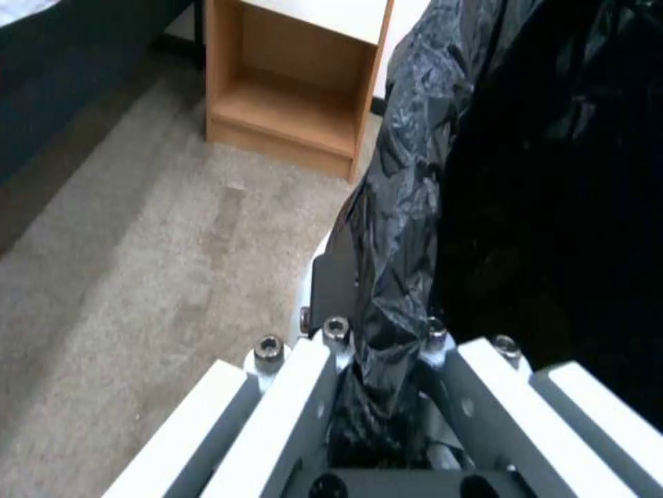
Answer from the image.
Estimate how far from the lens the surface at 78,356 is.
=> approx. 48.3cm
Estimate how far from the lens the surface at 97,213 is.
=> approx. 64.6cm
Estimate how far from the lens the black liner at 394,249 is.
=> approx. 9.4cm
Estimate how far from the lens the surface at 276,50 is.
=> approx. 103.4cm
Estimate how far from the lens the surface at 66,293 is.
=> approx. 53.5cm
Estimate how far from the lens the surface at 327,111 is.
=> approx. 97.1cm
